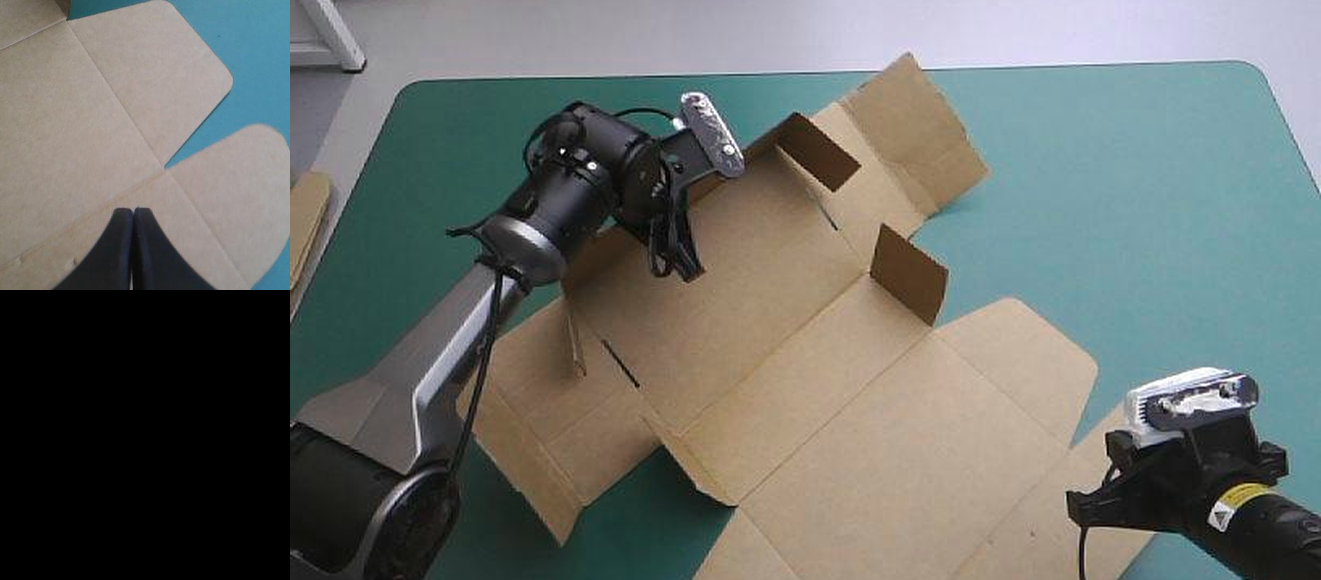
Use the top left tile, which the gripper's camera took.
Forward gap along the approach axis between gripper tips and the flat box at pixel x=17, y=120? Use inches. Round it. approx. 7in
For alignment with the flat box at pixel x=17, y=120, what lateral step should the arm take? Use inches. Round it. left by 4in
